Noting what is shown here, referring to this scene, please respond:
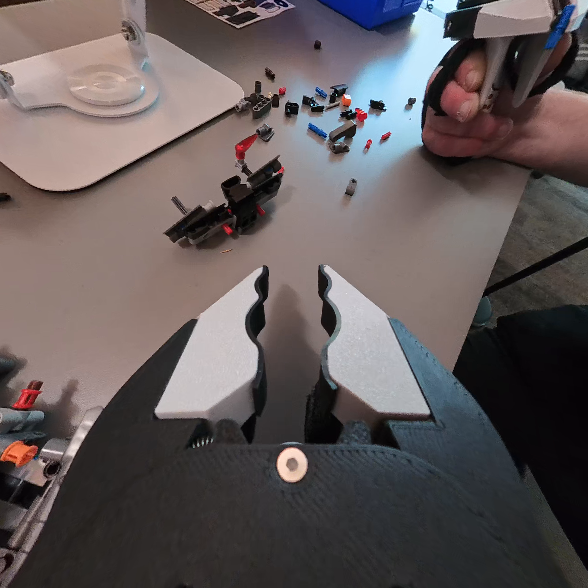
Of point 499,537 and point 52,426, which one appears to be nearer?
point 499,537

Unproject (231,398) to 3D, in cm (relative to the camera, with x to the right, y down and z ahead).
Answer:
(-1.7, 2.8, 6.6)

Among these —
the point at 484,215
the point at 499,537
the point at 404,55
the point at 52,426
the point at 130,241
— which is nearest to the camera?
the point at 499,537

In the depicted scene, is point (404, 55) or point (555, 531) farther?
point (404, 55)

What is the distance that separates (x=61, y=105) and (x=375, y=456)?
342 millimetres

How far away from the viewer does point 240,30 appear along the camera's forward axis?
0.340 meters

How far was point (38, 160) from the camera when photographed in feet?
0.625

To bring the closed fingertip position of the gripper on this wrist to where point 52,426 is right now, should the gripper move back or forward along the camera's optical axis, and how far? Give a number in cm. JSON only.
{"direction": "back", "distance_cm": 2.5}

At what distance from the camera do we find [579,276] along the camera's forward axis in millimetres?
1368

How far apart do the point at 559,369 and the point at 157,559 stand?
0.931 ft

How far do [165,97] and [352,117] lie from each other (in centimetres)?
20.4

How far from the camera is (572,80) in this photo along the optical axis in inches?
51.87

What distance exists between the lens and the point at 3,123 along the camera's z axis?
0.654 feet

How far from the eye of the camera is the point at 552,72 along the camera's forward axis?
0.630 ft

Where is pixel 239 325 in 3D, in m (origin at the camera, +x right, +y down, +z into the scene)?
(-0.020, 0.011, 0.090)

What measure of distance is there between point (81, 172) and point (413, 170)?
12.26 inches

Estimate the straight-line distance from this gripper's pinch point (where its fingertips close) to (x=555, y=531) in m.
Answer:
0.269

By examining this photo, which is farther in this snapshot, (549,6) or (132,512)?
(549,6)

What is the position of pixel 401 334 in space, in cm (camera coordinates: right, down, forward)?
(3.8, 1.4, 8.6)

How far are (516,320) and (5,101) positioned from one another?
50.7cm

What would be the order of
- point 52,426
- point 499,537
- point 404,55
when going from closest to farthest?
point 499,537, point 52,426, point 404,55

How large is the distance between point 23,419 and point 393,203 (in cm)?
29.8

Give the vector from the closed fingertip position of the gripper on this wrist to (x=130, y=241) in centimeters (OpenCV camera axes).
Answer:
(-11.9, -2.3, 2.8)

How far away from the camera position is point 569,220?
5.161 feet

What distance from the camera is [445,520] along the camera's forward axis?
0.138ft

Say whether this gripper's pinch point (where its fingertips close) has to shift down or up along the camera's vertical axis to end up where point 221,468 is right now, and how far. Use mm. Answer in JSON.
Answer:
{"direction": "down", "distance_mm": 50}

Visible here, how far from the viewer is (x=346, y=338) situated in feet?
0.277
